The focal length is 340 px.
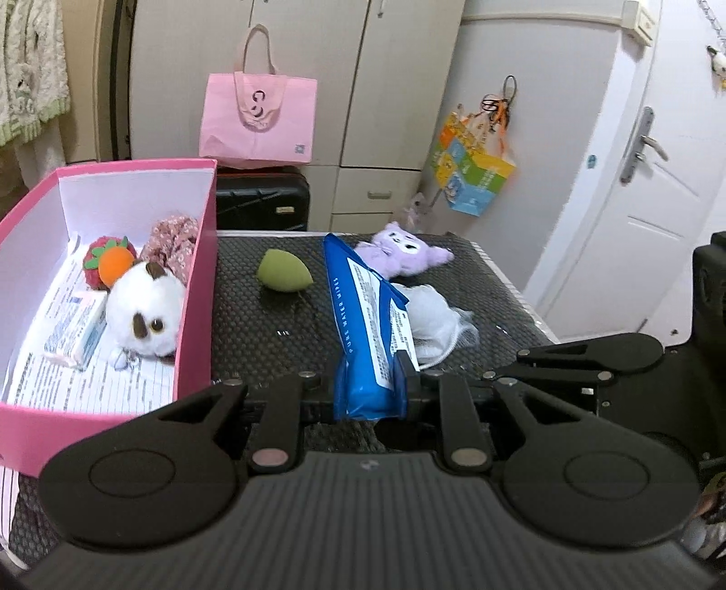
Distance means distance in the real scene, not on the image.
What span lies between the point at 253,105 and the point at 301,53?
23.6 cm

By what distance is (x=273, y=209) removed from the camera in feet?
2.842

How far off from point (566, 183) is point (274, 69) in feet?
2.767

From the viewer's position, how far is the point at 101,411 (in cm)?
17.4

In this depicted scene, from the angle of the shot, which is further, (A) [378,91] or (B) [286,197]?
(A) [378,91]

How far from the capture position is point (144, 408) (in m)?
0.192

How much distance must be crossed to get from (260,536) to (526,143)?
92.9cm

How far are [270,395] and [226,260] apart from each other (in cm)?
30.8

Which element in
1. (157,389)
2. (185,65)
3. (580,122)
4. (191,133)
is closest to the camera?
(157,389)

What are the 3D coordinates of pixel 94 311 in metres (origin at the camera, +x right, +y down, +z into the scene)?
(-0.235, 0.026, 0.218)

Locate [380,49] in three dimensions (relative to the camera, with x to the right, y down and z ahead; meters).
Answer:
(0.037, -0.734, 0.893)

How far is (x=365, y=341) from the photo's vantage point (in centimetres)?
14.1

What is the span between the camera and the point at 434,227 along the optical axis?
1.205 meters

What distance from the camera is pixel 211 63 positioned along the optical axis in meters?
0.736

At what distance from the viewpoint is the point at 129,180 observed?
0.904 ft

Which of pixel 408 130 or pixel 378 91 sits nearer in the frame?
pixel 378 91

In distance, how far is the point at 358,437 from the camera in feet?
0.742

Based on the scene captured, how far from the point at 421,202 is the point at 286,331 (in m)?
1.064

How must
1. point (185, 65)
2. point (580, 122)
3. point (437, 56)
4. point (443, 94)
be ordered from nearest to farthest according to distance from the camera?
1. point (580, 122)
2. point (185, 65)
3. point (437, 56)
4. point (443, 94)

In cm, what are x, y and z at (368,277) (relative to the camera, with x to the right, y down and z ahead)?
(0.0, -0.2, 17.1)

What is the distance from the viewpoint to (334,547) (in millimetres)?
39

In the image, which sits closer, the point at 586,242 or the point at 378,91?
the point at 586,242

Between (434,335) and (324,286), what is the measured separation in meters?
0.134
